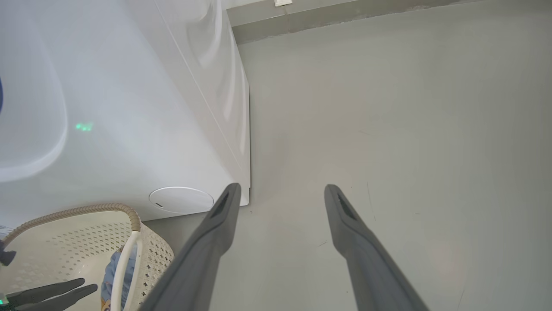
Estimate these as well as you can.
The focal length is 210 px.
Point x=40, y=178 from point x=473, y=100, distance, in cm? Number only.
78.3
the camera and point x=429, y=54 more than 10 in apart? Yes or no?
yes
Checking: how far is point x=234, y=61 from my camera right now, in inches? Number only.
17.8
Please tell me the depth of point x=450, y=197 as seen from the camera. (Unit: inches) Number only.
13.4
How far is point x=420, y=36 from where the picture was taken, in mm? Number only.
618
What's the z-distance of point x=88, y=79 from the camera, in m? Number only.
0.176
